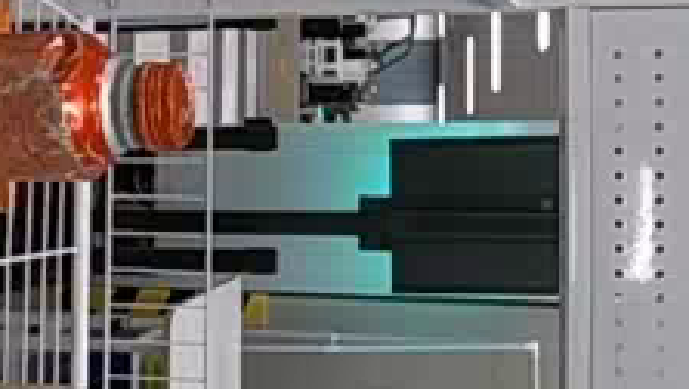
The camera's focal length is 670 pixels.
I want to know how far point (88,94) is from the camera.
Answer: 25.6 centimetres
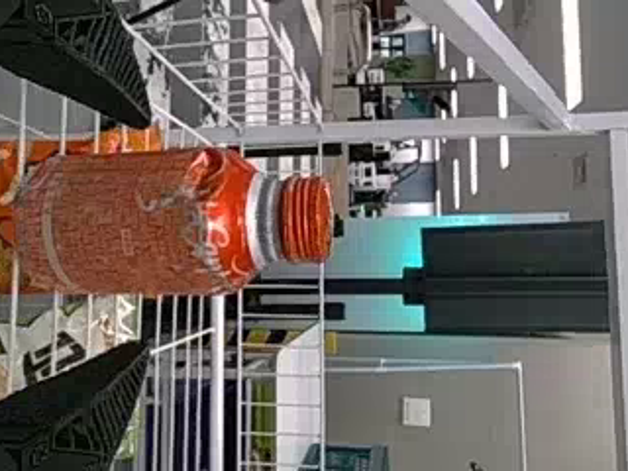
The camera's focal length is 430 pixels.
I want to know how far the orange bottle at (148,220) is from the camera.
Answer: 16.5 centimetres
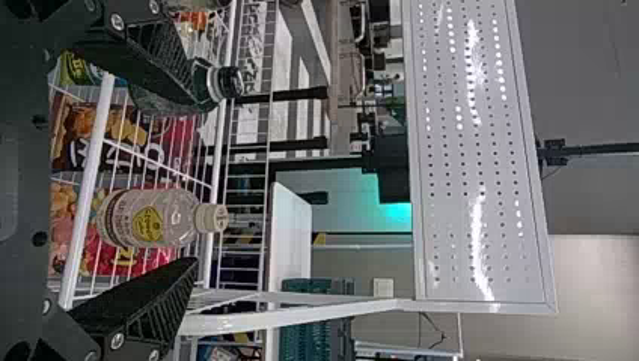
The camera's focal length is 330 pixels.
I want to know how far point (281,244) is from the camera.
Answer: 128.7 centimetres
